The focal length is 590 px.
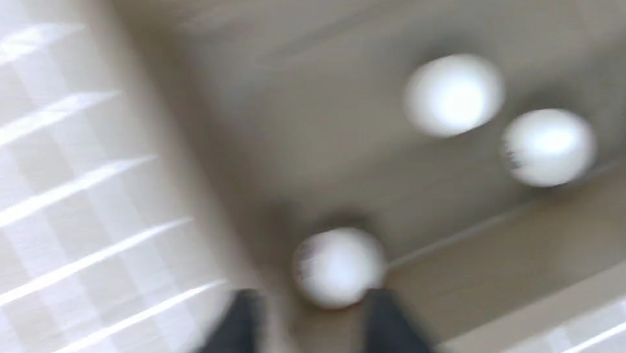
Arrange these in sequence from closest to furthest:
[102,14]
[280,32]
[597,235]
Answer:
1. [102,14]
2. [597,235]
3. [280,32]

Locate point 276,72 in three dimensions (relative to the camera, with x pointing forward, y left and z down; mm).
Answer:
(325, 20, -57)

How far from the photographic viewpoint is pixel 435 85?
307mm

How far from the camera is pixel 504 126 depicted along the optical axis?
1.089 ft

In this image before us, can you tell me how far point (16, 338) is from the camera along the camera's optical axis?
330 millimetres

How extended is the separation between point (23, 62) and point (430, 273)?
25.1cm

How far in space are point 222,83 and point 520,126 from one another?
0.161 meters

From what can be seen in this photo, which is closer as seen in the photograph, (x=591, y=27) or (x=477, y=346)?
(x=477, y=346)

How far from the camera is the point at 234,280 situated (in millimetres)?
237

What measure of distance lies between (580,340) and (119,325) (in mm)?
261

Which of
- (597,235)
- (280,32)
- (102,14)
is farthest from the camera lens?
(280,32)

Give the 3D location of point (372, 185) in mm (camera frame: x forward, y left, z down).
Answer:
(328, -33, 5)

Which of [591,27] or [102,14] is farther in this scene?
[591,27]

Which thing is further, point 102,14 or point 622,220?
point 622,220

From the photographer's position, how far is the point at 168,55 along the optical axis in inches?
11.14

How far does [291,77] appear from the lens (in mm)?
325

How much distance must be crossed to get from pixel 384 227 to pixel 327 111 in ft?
0.235

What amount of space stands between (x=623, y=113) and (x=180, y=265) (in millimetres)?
263

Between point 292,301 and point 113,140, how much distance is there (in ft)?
0.470

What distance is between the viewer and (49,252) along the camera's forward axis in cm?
32.9

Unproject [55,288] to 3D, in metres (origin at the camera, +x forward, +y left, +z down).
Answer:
(0.330, 0.146, 0.063)

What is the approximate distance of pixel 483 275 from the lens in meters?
0.287

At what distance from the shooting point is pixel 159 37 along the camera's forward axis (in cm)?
27.8
